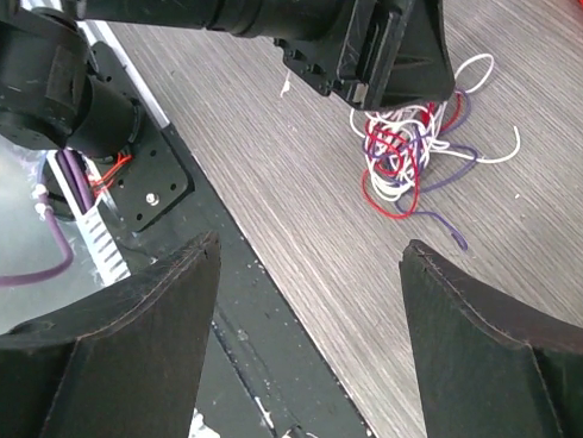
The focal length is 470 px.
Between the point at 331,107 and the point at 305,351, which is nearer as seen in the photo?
the point at 305,351

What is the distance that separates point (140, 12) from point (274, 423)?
0.279 m

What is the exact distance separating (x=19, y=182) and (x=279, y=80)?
29.0 centimetres

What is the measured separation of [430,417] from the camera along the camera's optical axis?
0.114 metres

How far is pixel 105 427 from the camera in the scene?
2.96 inches

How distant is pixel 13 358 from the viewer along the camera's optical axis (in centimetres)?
5.2

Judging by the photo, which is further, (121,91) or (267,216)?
(121,91)

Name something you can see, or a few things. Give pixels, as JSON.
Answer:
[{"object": "cables", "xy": [412, 151]}]

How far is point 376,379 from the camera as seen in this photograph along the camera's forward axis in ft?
1.032

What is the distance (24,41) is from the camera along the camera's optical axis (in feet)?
0.985

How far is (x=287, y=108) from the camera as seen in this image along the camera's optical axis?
0.375m

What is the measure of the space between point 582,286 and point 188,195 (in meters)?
0.296

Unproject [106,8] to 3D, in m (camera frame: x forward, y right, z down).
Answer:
(0.162, -0.065, -0.074)

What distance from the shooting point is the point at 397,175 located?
0.307 metres

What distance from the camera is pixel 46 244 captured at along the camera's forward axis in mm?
448

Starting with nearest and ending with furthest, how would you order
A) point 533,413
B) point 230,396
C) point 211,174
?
point 533,413, point 230,396, point 211,174

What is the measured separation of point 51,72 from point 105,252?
16.5 cm

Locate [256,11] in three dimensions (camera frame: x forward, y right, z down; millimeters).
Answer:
(182, -14, -83)
